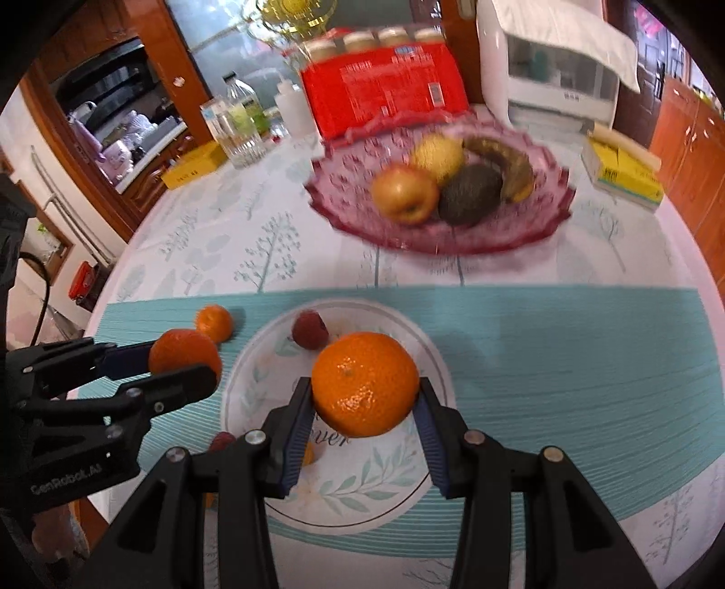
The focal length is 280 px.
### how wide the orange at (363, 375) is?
Maybe 42 mm.

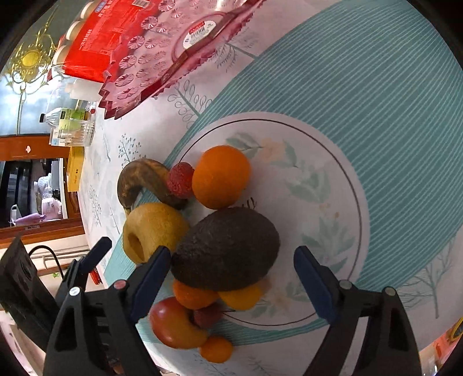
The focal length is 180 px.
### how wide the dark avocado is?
Maybe 58 mm.

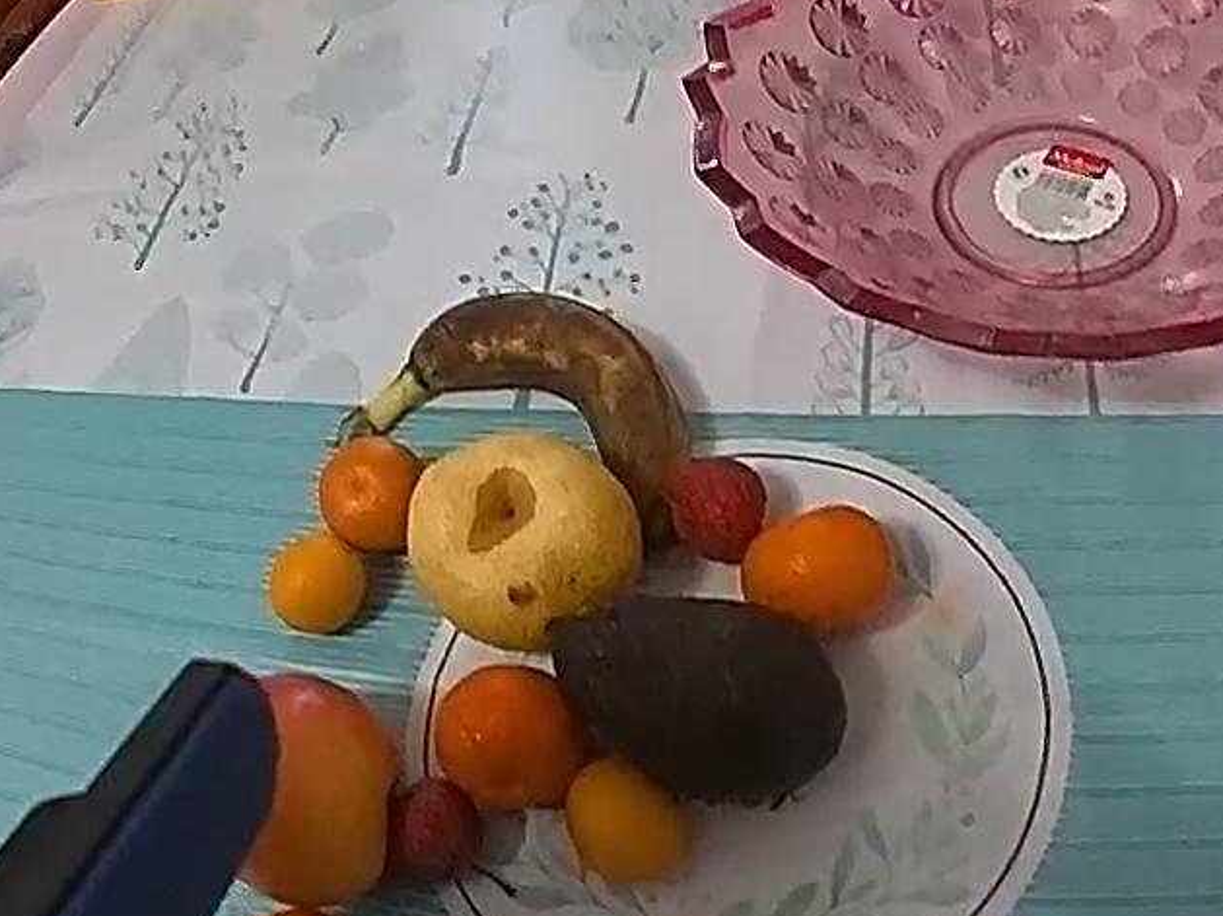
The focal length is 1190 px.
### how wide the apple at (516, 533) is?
Maybe 67 mm.

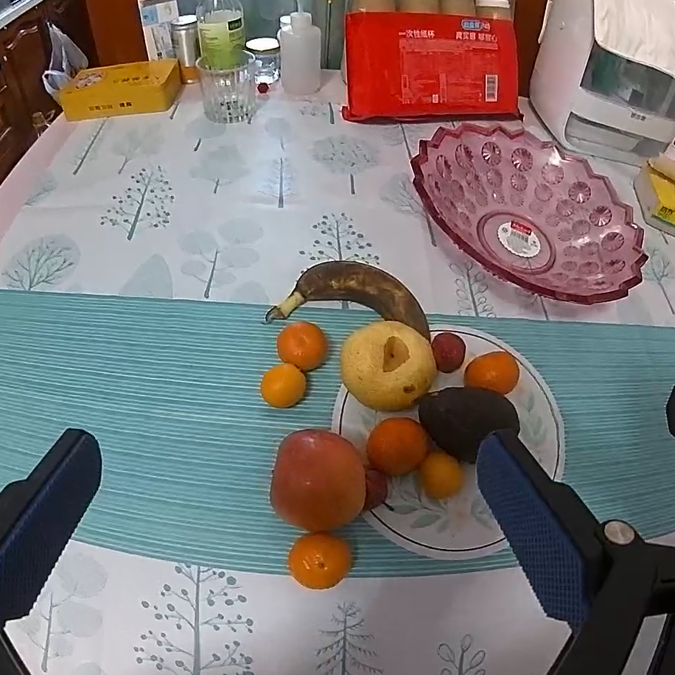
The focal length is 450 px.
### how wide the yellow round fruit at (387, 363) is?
Maybe 71 mm.

